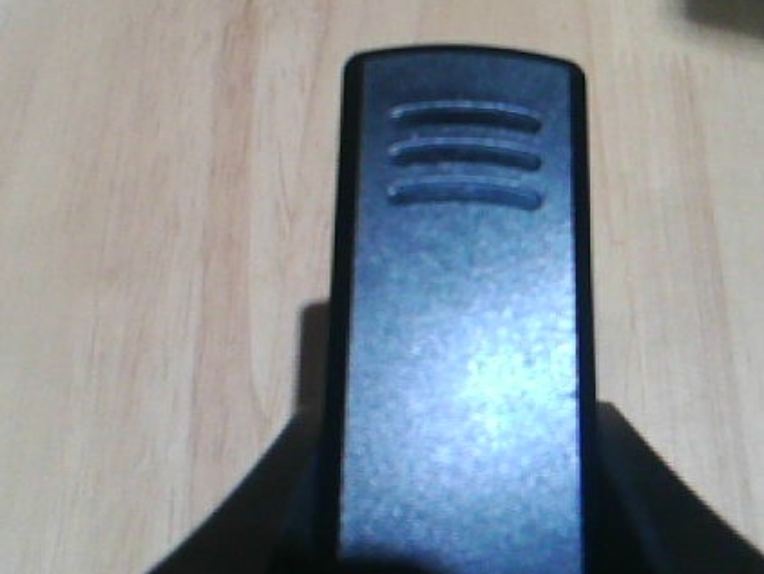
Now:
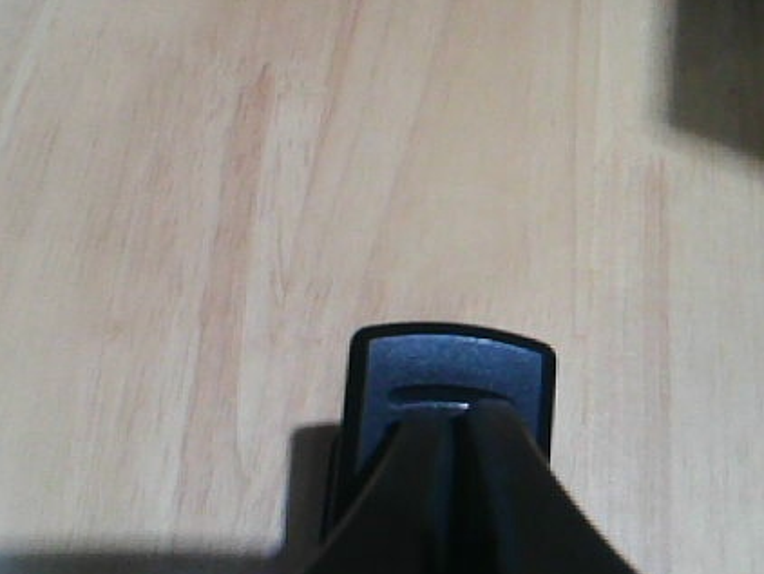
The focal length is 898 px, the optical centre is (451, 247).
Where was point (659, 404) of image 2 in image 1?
[715, 305]
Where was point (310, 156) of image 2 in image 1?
[306, 82]
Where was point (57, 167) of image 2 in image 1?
[35, 115]
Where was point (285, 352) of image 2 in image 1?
[297, 283]
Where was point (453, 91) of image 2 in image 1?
[453, 6]
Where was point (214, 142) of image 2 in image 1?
[202, 76]
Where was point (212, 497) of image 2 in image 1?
[231, 441]
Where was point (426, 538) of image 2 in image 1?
on the gripper
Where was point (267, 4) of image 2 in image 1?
out of view
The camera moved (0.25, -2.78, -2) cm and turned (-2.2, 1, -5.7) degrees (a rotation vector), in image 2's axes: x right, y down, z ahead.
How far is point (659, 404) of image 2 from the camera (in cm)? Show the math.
In image 1: (715, 305)
Lens distortion: small
Without the rotation = (715, 305) rotated by (2.2, -1, 5.7) degrees = (692, 295)
Disparity in y = 295 - 404 = -109 px
Pixels from centre = 295 - 247 = 48 px
Depth = (focal length * move down - pixels from centre * move ahead) / disparity = (898 * (-2.78) - 48 * (-2)) / (-109) = (-2496.44 - (-96)) / (-109) = -2400.44 / (-109) = 22.0 cm
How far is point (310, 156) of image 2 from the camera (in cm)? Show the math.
In image 1: (306, 82)
Lens distortion: small
Without the rotation = (306, 82) rotated by (2.2, -1, 5.7) degrees = (308, 31)
Disparity in y = 31 - 156 = -125 px
Pixels from centre = 31 - 247 = -216 px
Depth = (focal length * move down - pixels from centre * move ahead) / disparity = (898 * (-2.78) - (-216) * (-2)) / (-125) = (-2496.44 - 432) / (-125) = -2928.44 / (-125) = 23.4 cm
